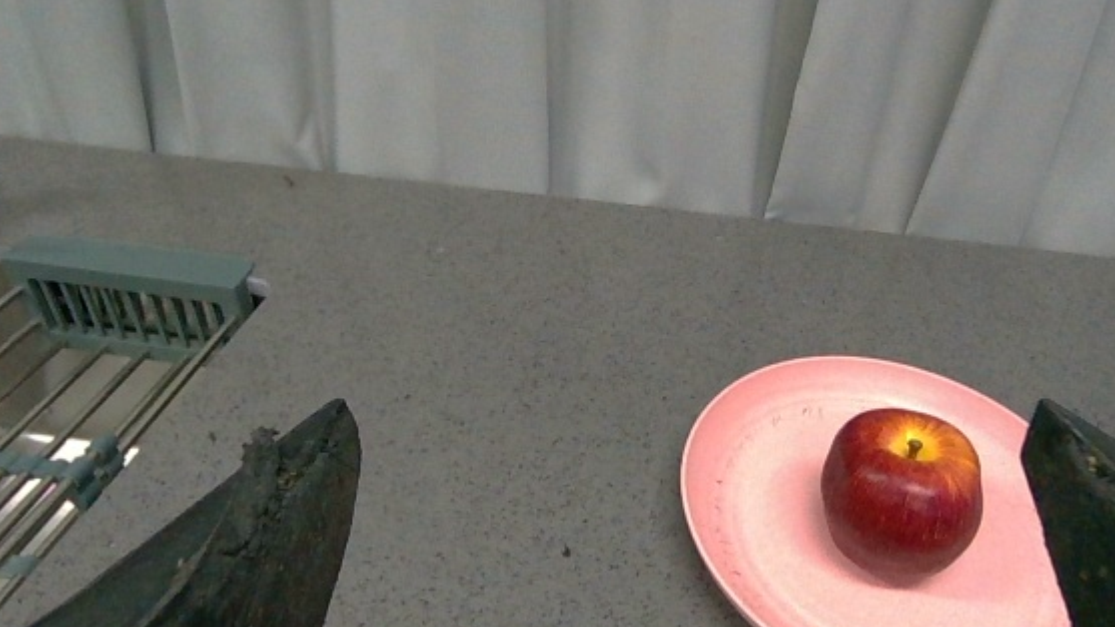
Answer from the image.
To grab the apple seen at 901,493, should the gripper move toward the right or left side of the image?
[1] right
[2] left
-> [1]
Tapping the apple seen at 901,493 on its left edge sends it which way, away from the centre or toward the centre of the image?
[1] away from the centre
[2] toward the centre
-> [1]
